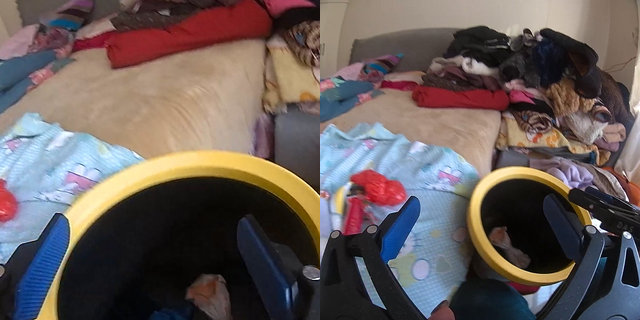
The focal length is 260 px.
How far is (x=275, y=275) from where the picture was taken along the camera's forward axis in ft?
0.24

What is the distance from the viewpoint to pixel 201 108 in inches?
19.10

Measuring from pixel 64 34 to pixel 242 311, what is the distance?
139.2 cm

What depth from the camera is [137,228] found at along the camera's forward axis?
12.13 inches

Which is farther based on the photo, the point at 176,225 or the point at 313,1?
the point at 313,1

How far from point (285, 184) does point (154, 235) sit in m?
0.17

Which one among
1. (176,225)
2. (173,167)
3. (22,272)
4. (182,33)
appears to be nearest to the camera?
(22,272)

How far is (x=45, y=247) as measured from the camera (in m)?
0.09

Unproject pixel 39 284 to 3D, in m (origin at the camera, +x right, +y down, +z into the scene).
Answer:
(-0.043, 0.045, 0.080)

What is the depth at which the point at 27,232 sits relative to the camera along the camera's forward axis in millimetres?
301

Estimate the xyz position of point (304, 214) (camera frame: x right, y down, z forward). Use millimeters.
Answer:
(125, 48, 200)

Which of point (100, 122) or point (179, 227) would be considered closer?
point (179, 227)

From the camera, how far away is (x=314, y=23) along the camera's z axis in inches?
19.73

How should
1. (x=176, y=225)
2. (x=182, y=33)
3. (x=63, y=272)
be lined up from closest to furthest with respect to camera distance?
(x=63, y=272)
(x=176, y=225)
(x=182, y=33)

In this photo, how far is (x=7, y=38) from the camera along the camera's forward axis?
8.256 feet

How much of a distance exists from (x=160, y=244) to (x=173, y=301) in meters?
0.13

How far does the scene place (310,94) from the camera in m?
0.58

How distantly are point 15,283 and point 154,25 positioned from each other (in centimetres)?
80.7

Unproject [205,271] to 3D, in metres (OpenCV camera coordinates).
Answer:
(0.070, 0.172, 0.376)

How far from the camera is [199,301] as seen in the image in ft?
1.19

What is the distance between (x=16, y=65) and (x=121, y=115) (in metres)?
0.77

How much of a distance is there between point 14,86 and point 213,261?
0.99 m

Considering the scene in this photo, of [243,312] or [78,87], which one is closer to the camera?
[243,312]
